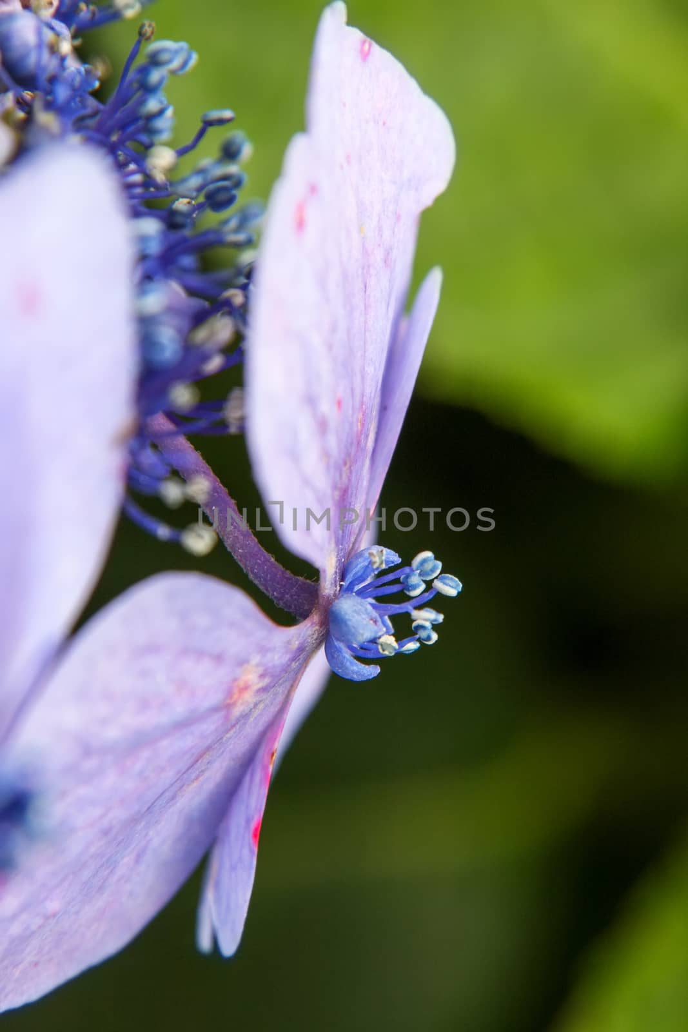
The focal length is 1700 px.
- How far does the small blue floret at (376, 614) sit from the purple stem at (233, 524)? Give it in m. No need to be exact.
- 0.01 metres
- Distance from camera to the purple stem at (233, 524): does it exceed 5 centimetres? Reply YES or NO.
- YES
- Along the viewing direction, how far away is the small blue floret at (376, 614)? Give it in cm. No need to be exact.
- 9 centimetres
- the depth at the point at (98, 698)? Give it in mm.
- 71 millimetres
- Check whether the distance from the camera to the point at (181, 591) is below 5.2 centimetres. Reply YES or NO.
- NO
